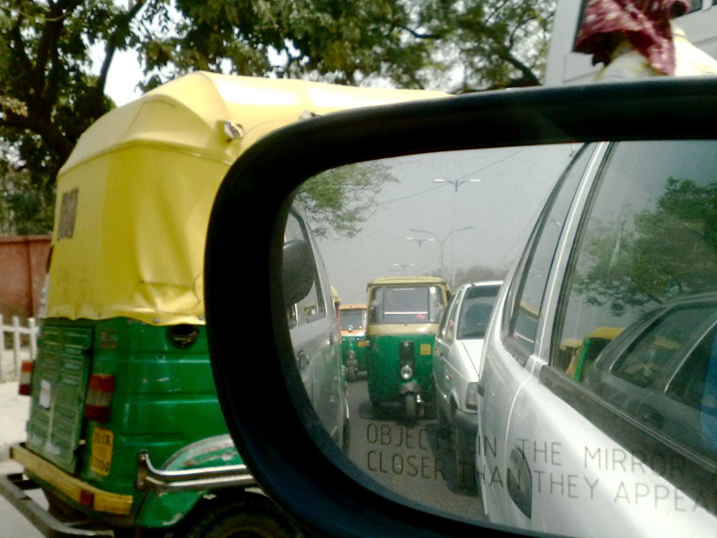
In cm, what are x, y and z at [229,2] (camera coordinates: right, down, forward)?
(-172, -357, 1273)

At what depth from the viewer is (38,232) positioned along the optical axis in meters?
17.2

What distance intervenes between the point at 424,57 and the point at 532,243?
17.5m

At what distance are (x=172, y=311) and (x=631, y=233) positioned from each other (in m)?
3.05

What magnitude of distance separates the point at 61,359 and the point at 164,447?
0.99 meters

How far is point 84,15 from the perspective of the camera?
14.5m

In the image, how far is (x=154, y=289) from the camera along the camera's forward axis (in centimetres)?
397

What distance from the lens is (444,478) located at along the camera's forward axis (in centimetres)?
111

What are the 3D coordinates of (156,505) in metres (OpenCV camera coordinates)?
(-0.81, 0.94, 3.75)

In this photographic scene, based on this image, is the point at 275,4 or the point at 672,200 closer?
the point at 672,200

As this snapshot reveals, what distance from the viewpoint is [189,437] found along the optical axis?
382 centimetres

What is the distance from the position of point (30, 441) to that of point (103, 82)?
12.0 meters

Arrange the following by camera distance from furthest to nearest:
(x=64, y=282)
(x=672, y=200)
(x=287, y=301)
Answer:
1. (x=64, y=282)
2. (x=287, y=301)
3. (x=672, y=200)

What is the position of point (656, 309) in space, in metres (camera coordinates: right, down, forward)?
(0.34, 0.05, 1.06)

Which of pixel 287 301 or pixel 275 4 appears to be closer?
pixel 287 301

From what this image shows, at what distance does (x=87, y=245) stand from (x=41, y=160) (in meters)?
14.5

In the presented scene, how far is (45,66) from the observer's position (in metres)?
15.5

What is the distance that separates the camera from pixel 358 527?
1.20 m

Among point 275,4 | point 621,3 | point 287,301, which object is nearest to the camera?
point 287,301

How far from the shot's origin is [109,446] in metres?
3.84

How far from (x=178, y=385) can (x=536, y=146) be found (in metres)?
2.99

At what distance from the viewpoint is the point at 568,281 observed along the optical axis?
4.33ft
